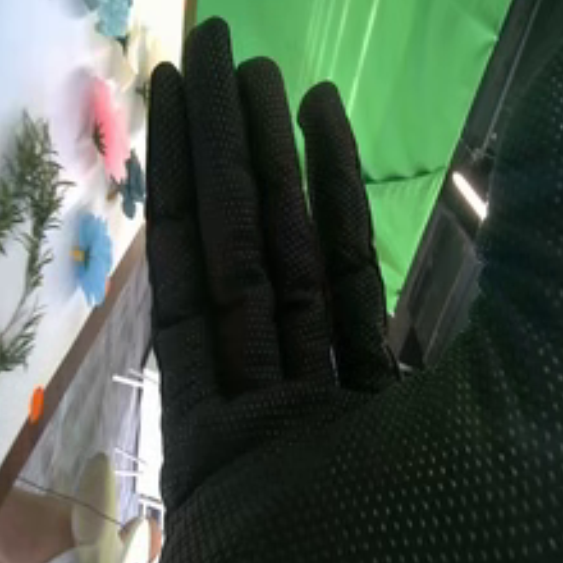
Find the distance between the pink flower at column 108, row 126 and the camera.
In camera coordinates, the pink flower at column 108, row 126 has a depth of 25.5 cm.
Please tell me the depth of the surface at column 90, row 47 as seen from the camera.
In this image, the depth of the surface at column 90, row 47 is roughly 23.2 cm.
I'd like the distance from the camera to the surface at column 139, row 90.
The range from the camera to the surface at column 139, row 90 is 31.5 cm.
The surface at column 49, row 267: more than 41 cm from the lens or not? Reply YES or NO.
NO.
